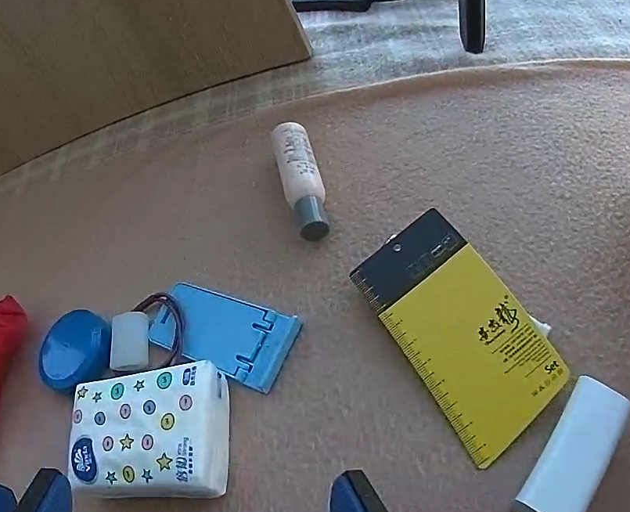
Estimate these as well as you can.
Comparing the white charger near x=573, y=459 and point x=52, y=69, the more distant object is point x=52, y=69.
For the blue stand near x=236, y=342 versus the yellow card near x=463, y=342, closer to the camera is the yellow card.
Of the two, the star-patterned tissue pack near x=154, y=432 and the blue round lid near x=72, y=350, the farther is the blue round lid.
The camera is separated from point x=440, y=330 by 0.188 m.
